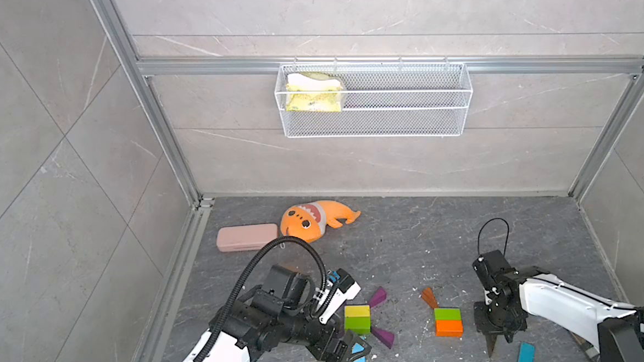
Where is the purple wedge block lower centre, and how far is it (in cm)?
(387, 338), 92.3 cm
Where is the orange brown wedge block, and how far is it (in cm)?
(427, 295), 99.1 cm
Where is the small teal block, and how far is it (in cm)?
(526, 350), 91.0 cm
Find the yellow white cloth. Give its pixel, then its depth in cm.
(305, 92), 88.4 cm
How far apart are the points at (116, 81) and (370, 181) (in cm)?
68.8
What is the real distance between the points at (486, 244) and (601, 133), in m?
0.437
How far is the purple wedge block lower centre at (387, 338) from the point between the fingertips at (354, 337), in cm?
18.9
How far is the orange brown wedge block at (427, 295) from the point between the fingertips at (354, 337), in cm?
29.6
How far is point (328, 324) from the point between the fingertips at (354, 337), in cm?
11.0
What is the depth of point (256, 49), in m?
0.921
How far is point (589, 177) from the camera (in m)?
1.204
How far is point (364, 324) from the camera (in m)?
0.934
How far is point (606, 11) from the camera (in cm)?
85.9
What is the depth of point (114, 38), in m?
0.869
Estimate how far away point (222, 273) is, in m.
1.050
